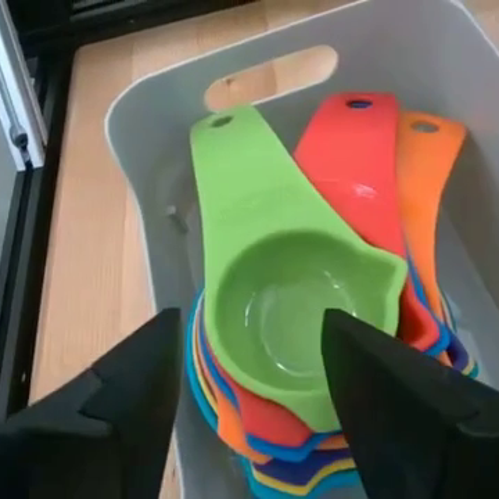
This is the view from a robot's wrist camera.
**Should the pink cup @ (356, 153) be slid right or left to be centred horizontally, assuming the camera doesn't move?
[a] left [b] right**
a

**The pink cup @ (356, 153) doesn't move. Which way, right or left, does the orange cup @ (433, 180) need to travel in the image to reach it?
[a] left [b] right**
a

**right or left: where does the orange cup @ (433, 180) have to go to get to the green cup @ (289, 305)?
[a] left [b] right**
a

